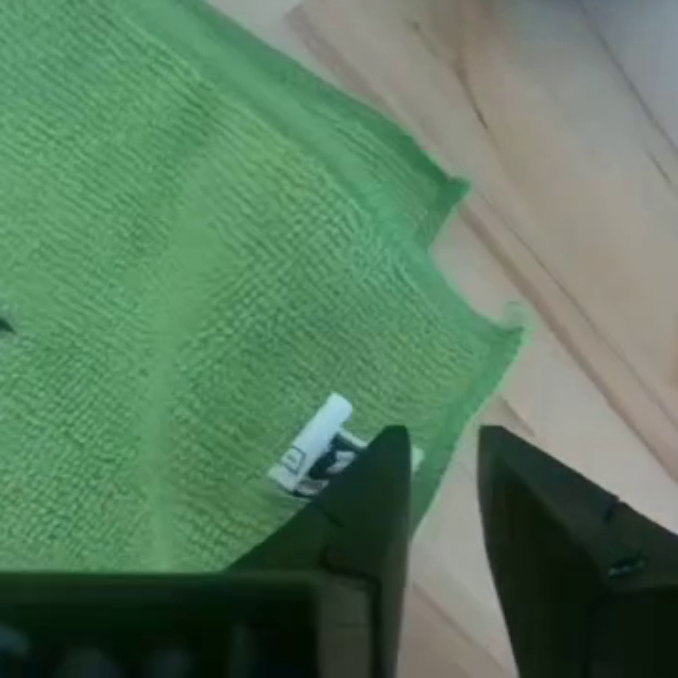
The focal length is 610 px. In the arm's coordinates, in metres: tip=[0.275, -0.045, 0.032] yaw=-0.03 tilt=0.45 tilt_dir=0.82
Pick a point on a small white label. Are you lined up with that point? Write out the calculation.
Small white label: at (317, 449)
Going straight down, the gripper lands at: (368, 410)
Gap right in the image ≈ -0.013 m
Gap up in the image ≈ -0.008 m
Image right, in the arm's axes = (cos(yaw), sin(yaw)) = (cos(-0.03), sin(-0.03)) = (1.000, -0.030)
Image up, in the arm's axes = (-sin(yaw), cos(yaw)) = (0.030, 1.000)
Move = gap right × image right + gap up × image up = -0.013 × (1.000, -0.030) + (-0.008) × (0.030, 1.000) = (-0.013, -0.008) m
Target = tip + move = (0.275, -0.045) + (-0.013, -0.008) = (0.262, -0.053) m
Length of the move = √((-0.013)² + (-0.008)²) = 0.015 m
Lined up (within 0.02 m)? 0.015 < 0.02, so yes
